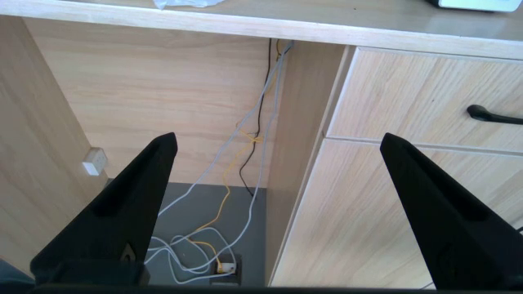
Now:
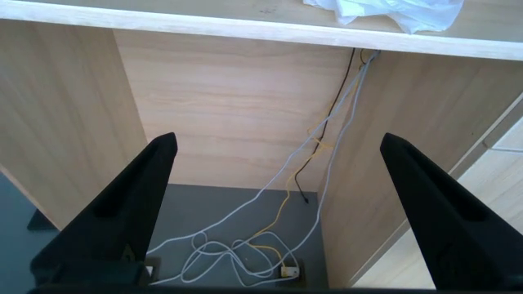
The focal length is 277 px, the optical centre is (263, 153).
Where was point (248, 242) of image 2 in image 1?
[188, 237]
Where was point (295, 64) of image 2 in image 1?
[216, 56]
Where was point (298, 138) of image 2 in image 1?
[236, 132]
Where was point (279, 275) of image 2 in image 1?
[214, 271]
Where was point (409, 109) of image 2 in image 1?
[298, 100]
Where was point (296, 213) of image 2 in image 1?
[241, 209]
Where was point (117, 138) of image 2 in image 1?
[35, 130]
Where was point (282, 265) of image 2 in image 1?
[217, 260]
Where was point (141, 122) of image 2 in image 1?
[75, 115]
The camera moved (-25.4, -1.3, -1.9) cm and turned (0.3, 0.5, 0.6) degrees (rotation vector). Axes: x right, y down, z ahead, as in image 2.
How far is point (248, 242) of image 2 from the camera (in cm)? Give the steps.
Same point in image 1: (188, 237)
Lens distortion: small
Corrected for the turn = (188, 237) rotated by (-0.3, -0.5, -0.6) degrees = (186, 240)
Shift in x = 186 - 248 = -62 px
Pixels from centre = 186 - 263 = -77 px
Depth = (focal length × move right - pixels from centre × move ahead) / shift = (277 × (-25.4) - (-77) × (-1.9)) / (-62) = (-7035.8 - 146.3) / (-62) = -7182.1 / (-62) = 115.8 cm
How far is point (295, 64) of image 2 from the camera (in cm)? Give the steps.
Same point in image 1: (216, 56)
Lens distortion: small
Corrected for the turn = (216, 56) rotated by (-0.3, -0.5, -0.6) degrees = (213, 58)
Shift in x = 213 - 295 = -82 px
Pixels from centre = 213 - 263 = -50 px
Depth = (focal length × move right - pixels from centre × move ahead) / shift = (277 × (-25.4) - (-50) × (-1.9)) / (-82) = (-7035.8 - 95) / (-82) = -7130.8 / (-82) = 87.0 cm
